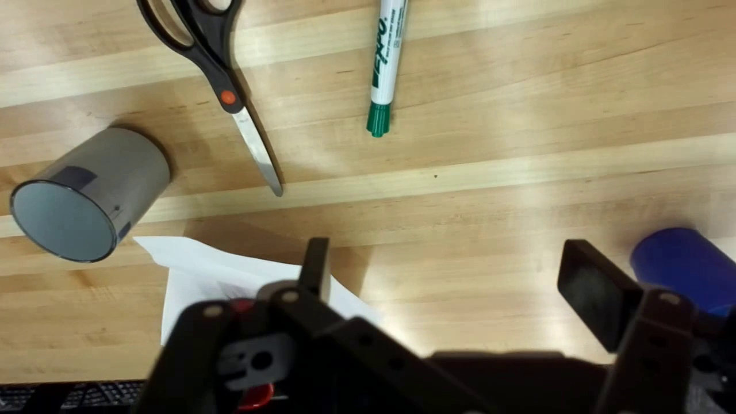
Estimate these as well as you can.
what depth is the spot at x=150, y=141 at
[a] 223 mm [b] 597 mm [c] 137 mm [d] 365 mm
d
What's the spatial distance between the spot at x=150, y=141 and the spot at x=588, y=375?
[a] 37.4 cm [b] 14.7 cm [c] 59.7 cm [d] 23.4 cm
a
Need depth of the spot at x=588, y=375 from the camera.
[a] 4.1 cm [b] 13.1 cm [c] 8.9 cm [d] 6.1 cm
c
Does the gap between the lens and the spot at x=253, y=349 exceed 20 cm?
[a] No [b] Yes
a
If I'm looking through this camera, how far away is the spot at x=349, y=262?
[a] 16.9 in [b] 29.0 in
a
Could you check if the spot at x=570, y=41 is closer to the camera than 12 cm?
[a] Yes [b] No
b
